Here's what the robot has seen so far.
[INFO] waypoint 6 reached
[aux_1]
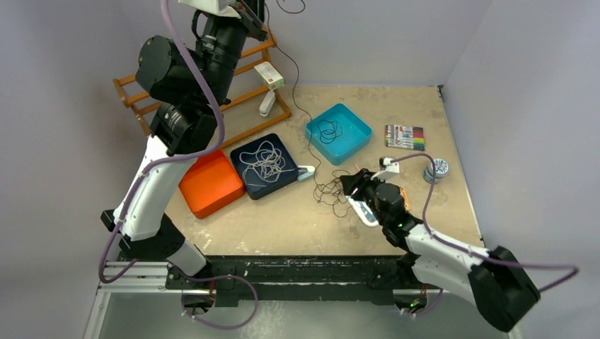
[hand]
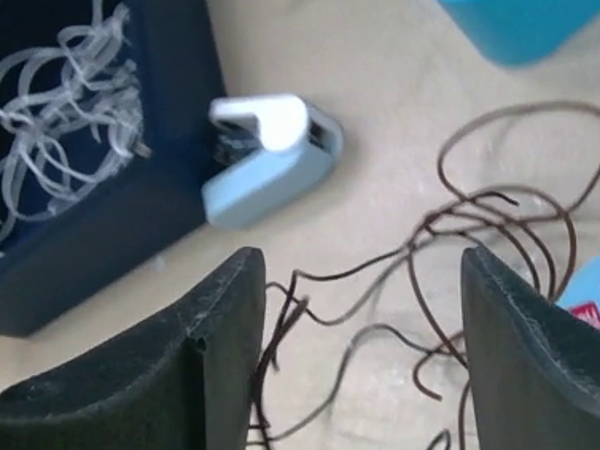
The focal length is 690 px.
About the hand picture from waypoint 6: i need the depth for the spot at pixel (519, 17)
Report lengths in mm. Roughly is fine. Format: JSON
{"result_mm": 232}

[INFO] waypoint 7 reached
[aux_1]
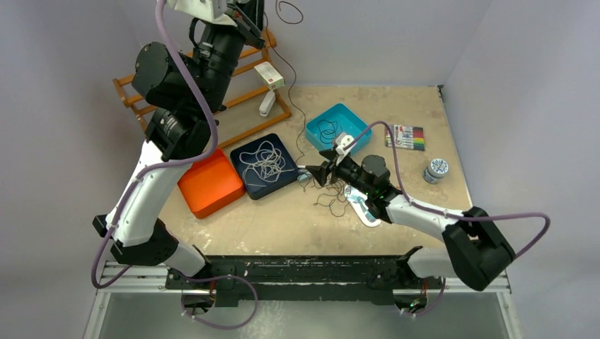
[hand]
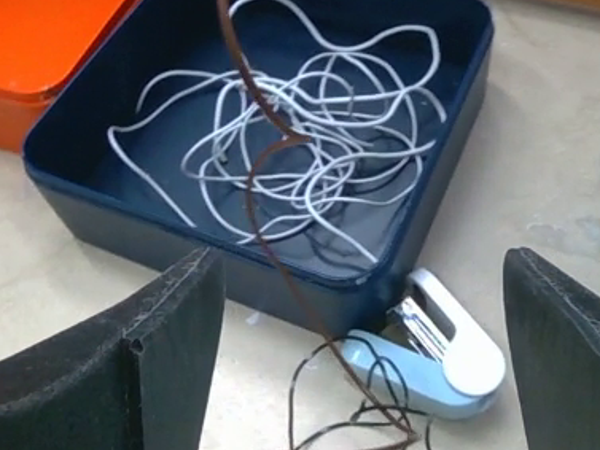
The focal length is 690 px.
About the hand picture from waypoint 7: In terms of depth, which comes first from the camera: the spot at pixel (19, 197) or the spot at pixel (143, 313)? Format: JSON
{"result": "spot at pixel (143, 313)"}

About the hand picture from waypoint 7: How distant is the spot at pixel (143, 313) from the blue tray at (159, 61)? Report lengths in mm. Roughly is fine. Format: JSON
{"result_mm": 322}

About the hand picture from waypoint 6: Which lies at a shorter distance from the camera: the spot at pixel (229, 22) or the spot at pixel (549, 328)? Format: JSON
{"result": "spot at pixel (549, 328)"}

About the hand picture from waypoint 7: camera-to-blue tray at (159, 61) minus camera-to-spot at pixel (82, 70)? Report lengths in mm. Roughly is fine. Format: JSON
{"result_mm": 55}

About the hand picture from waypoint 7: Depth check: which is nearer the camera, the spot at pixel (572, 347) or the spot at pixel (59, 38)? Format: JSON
{"result": "spot at pixel (572, 347)"}

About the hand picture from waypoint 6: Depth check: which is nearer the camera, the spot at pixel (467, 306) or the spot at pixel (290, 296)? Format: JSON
{"result": "spot at pixel (467, 306)"}

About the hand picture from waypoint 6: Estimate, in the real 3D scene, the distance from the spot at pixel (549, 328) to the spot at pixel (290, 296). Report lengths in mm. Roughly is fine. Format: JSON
{"result_mm": 207}

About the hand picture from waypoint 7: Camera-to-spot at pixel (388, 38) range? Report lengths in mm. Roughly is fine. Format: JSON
{"result_mm": 405}

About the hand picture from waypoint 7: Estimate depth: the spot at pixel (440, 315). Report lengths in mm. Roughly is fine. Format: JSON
{"result_mm": 298}

